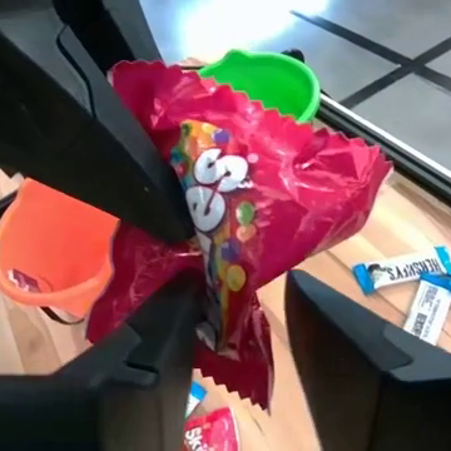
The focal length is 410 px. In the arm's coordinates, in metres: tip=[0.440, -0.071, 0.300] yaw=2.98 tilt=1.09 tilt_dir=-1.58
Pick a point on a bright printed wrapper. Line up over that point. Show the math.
Bright printed wrapper: pixel (282, 181)
Going straight down, the gripper lands at: (252, 293)
Offset right in the image ≈ 0.013 m
Offset up in the image ≈ 0.004 m
Image right, in the arm's axes = (cos(yaw), sin(yaw)) = (cos(2.98), sin(2.98)) = (-0.987, 0.161)
Image up, in the arm's axes = (-sin(yaw), cos(yaw)) = (-0.161, -0.987)
Move = offset right × image right + offset up × image up = 0.013 × (-0.987, 0.161) + 0.004 × (-0.161, -0.987) = (-0.013, -0.002) m
Target = tip + move = (0.440, -0.071) + (-0.013, -0.002) = (0.427, -0.073) m
Length of the move = √((-0.013)² + (-0.002)²) = 0.013 m
Lined up before the move (within 0.02 m)? 0.013 < 0.02, so yes
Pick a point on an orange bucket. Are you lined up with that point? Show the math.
Orange bucket: pixel (54, 232)
Going straight down, the gripper lands at: (252, 293)
Offset right in the image ≈ -0.251 m
Offset up in the image ≈ 0.229 m
Image right, in the arm's axes = (cos(yaw), sin(yaw)) = (cos(2.98), sin(2.98)) = (-0.987, 0.161)
Image up, in the arm's axes = (-sin(yaw), cos(yaw)) = (-0.161, -0.987)
Move = offset right × image right + offset up × image up = -0.251 × (-0.987, 0.161) + 0.229 × (-0.161, -0.987) = (0.211, -0.266) m
Target = tip + move = (0.440, -0.071) + (0.211, -0.266) = (0.651, -0.337) m
Length of the move = √(0.211² + (-0.266)²) = 0.340 m
Lined up (within 0.02 m)? 0.340 ≥ 0.02, so no
